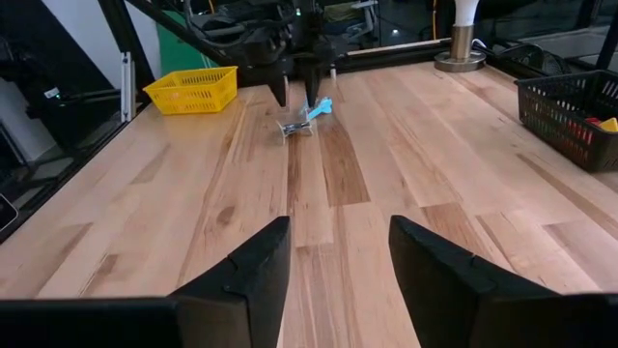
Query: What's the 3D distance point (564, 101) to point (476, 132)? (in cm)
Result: ~12.0 cm
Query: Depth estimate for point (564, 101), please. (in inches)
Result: ~16.0 in
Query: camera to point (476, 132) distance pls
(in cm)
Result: ~41.1 cm
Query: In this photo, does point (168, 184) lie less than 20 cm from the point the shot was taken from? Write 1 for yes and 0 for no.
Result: 0
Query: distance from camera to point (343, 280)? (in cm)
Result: ~24.8 cm
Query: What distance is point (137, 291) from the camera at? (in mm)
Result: ~264 mm
